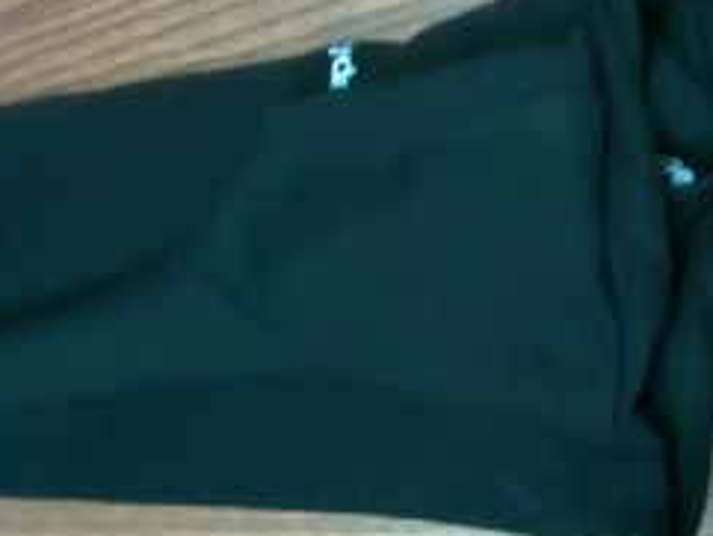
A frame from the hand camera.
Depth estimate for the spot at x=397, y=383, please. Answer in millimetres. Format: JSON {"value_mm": 369}
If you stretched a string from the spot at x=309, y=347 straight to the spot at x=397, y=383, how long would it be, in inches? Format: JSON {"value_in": 1.5}
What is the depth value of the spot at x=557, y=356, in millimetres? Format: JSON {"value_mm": 341}
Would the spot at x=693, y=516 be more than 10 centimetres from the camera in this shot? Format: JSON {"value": true}
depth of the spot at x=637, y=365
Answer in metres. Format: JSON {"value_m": 0.324}
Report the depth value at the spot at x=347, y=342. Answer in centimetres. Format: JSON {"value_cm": 37.4}
